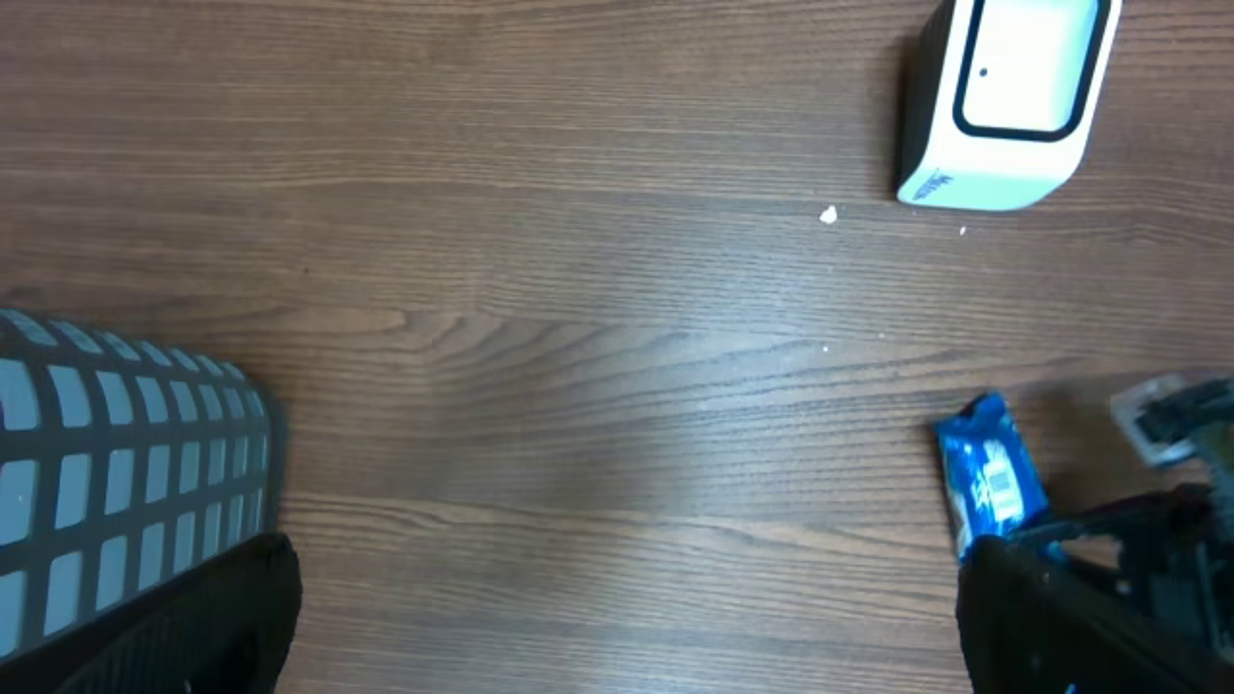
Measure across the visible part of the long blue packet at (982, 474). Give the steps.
Real size ≈ 5.0 cm
Edge pixels: (947, 490), (1028, 454)
Apparent size = √((1028 − 947)² + (490 − 454)²) = 89 px
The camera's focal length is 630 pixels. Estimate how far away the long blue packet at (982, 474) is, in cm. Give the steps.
Distance from the camera = focal length × real size / apparent size = 630 × 5.0 / 89 = 35.4 cm
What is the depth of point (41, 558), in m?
0.21
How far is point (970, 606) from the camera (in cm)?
8.3
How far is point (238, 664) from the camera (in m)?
0.08
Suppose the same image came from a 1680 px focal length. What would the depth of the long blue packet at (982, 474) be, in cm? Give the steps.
Distance from the camera = focal length × real size / apparent size = 1680 × 5.0 / 89 = 94.4 cm
